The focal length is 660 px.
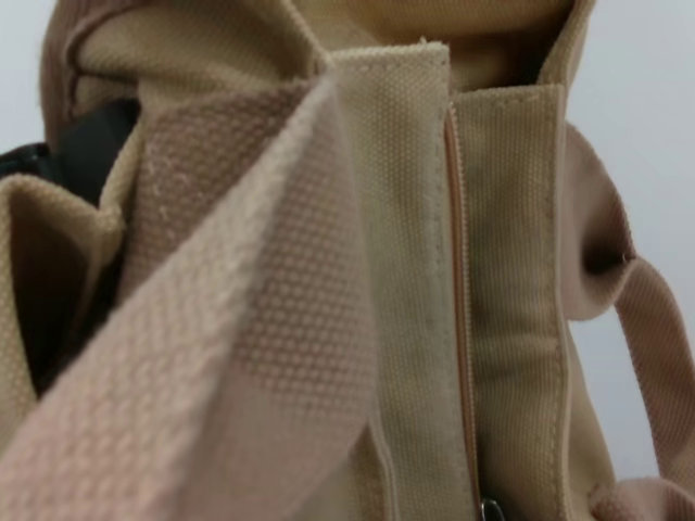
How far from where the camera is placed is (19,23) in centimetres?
66.8

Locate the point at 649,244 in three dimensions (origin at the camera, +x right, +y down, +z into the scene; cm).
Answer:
(22.2, -1.3, 49.8)

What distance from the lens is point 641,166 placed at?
19.74 inches

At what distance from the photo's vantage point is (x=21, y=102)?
2.219 ft

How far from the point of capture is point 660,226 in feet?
1.619

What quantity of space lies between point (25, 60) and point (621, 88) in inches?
22.40

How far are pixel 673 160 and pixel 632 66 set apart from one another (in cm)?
7.9

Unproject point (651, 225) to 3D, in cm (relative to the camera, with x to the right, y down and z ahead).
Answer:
(22.2, -2.8, 49.8)

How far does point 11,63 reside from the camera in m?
0.667

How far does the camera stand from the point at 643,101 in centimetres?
49.8

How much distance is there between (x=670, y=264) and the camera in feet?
1.606

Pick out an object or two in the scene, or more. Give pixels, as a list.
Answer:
- bag [510, 271]

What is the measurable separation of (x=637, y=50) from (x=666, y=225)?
5.26 inches

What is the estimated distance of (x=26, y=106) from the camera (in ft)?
2.230
